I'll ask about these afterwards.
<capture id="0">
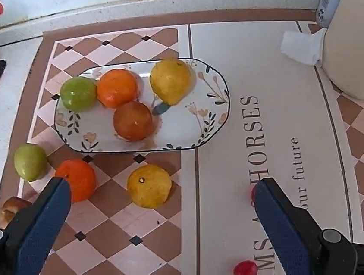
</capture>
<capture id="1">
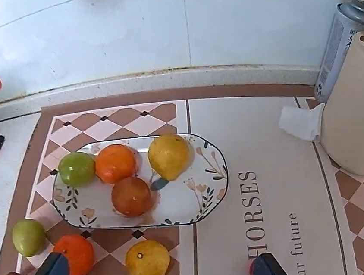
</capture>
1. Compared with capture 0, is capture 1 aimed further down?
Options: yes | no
no
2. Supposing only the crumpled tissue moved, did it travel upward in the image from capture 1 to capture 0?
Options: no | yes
yes
